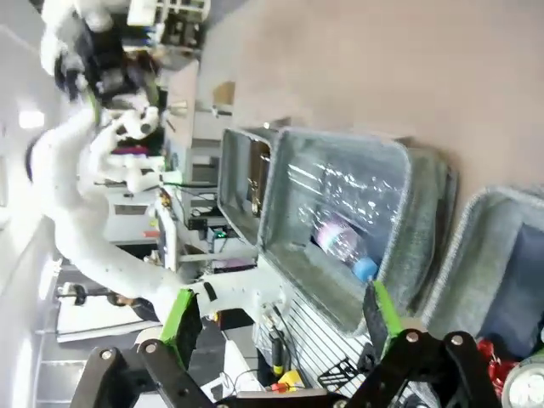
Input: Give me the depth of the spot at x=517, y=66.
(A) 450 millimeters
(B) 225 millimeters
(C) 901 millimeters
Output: B
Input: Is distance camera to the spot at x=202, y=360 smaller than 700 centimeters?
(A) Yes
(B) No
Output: A
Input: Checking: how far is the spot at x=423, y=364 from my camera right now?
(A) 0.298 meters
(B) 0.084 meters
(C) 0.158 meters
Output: B
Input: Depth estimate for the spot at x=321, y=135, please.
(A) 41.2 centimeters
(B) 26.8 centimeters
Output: A
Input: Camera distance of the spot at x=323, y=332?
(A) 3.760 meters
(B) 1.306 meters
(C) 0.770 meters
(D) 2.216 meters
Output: C
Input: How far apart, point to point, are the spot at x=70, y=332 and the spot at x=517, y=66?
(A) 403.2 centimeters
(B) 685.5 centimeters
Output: A
